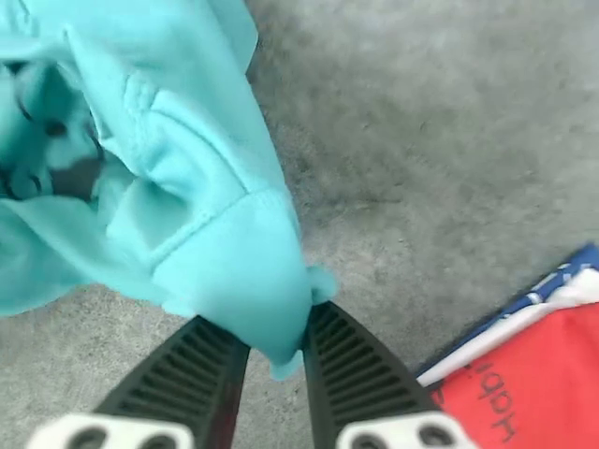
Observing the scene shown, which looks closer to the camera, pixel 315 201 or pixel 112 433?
pixel 112 433

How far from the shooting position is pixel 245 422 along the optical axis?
27.2cm

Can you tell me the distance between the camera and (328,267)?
0.860 ft

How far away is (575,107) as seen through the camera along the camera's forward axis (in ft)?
0.871

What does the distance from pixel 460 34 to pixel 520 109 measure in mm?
60

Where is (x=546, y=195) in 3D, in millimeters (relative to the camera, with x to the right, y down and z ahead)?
(151, -19, 272)

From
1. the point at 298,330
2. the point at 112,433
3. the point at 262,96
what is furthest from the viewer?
the point at 262,96

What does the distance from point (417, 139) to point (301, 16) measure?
97 mm

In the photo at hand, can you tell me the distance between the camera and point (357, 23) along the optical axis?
0.794 feet

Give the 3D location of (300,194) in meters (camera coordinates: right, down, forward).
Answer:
(-0.006, -0.019, 0.253)

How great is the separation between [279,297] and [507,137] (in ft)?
0.691

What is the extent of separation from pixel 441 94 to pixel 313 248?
120 mm

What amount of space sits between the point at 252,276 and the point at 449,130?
0.190m

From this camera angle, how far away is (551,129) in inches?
10.46

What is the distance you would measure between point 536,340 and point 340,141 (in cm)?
16.2

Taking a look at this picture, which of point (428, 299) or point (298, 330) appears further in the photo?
point (428, 299)

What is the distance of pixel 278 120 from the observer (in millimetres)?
246

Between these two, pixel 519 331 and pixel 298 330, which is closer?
pixel 298 330

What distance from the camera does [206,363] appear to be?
0.097m

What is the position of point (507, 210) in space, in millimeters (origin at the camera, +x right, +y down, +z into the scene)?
(126, -10, 271)

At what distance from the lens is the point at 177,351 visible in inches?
3.90

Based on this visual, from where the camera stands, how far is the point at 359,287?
0.267 meters

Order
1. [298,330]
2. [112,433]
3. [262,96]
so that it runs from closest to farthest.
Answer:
[112,433] → [298,330] → [262,96]
